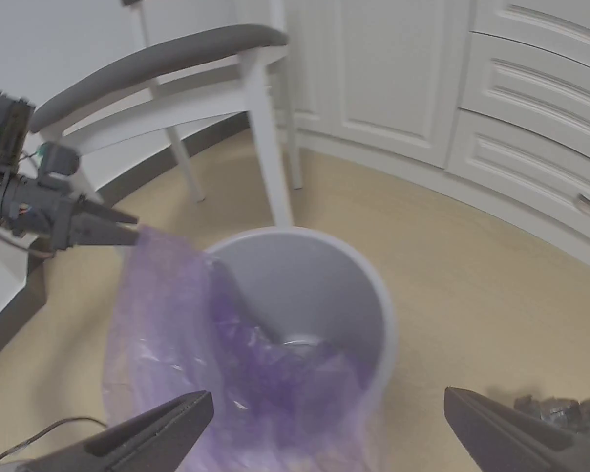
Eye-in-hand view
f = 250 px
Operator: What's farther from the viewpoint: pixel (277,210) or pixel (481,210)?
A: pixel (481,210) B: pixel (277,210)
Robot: A
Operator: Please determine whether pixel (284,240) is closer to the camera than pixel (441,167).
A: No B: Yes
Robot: B
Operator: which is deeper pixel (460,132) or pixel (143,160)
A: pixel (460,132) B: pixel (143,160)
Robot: B
